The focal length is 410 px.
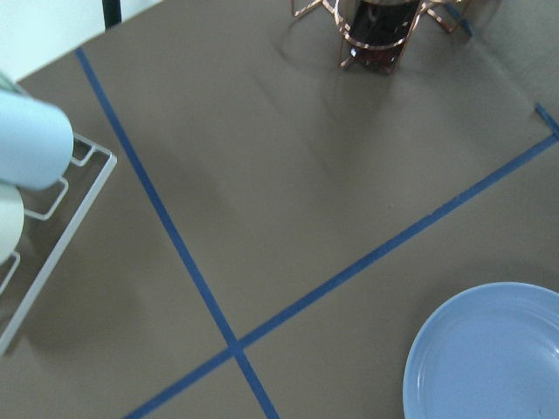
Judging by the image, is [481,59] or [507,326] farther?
[481,59]

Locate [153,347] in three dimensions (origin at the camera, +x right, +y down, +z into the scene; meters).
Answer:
(-0.123, 0.132, 0.393)

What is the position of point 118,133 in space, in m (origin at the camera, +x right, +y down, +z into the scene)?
(-0.182, -0.088, 0.459)

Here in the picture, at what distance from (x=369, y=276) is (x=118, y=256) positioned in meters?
0.256

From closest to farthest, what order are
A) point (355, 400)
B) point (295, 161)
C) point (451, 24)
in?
point (355, 400) < point (295, 161) < point (451, 24)

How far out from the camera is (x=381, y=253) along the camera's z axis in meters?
0.404

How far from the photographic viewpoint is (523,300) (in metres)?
0.367

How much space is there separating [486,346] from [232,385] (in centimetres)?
23.6

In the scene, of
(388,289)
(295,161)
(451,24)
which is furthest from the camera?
(451,24)

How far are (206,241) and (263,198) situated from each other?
0.242 feet

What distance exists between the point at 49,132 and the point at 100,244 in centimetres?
13.2

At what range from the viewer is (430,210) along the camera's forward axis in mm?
412

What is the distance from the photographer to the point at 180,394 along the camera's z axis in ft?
1.245

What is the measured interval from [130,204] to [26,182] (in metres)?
0.107

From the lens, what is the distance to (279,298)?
39.8cm

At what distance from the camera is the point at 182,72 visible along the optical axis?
0.475 meters

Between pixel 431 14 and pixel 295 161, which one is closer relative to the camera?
pixel 295 161

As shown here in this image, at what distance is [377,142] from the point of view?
43.6 cm

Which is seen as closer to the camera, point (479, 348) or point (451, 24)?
point (479, 348)

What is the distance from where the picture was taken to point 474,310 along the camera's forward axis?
1.217 ft

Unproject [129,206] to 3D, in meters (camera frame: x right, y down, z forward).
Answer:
(-0.161, -0.006, 0.435)

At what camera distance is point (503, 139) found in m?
0.427

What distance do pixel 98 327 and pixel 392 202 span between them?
1.052ft
